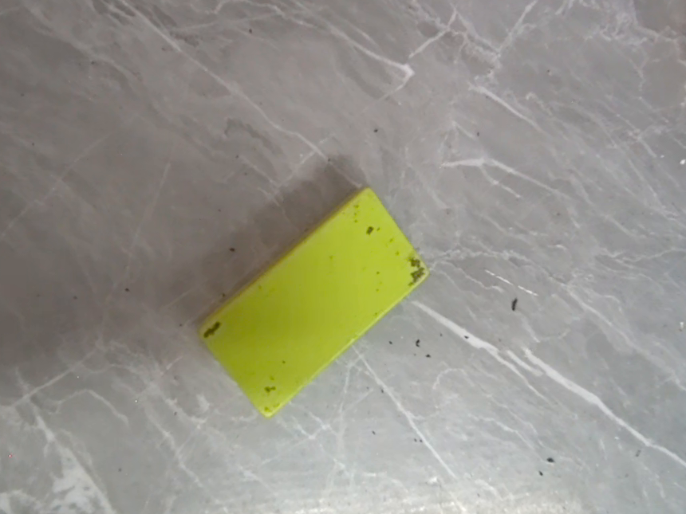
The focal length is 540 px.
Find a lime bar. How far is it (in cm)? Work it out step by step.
Position in the image: (314, 300)
Endpoints: (230, 374), (401, 230)
Span in the image = sqrt((401 - 230)^2 + (374 - 230)^2) = 224 px
True span ≈ 6.0 cm
Distance = focal length * true span / span in the image = 540 * 6.0 / 224 = 14.5 cm
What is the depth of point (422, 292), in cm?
16.9
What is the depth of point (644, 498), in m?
0.188
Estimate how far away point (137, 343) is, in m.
0.155
